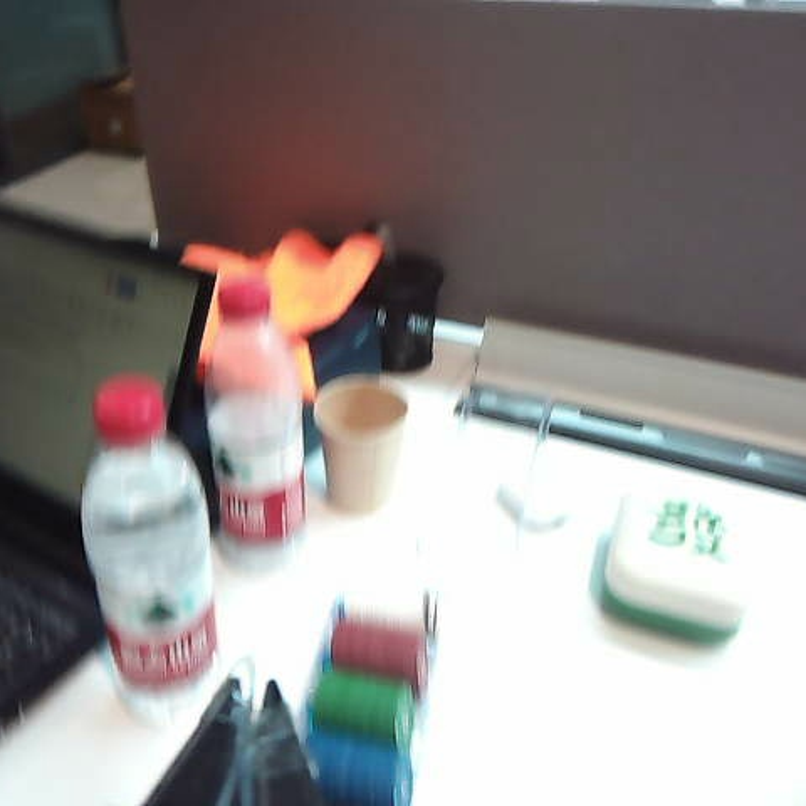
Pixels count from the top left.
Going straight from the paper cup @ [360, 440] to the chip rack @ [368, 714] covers 19.6 cm.
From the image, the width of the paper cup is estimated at 6.1 cm.
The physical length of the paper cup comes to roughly 11.2 cm.
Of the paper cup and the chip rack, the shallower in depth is the chip rack.
